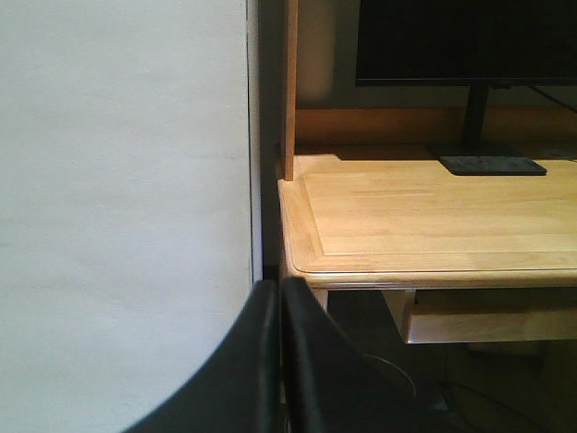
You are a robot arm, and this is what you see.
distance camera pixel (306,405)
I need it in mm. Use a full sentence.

The camera is separated from pixel (306,405) by 68 mm.

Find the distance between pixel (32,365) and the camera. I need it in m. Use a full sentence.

Pixel (32,365) appears at a camera distance of 0.941 m.

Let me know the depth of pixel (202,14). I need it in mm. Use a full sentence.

The camera is separated from pixel (202,14) by 680 mm.

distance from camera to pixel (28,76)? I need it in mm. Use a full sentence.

From where the picture was taken, pixel (28,76) is about 701 mm away.

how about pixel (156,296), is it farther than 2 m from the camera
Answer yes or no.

no

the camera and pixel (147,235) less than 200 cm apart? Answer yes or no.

yes

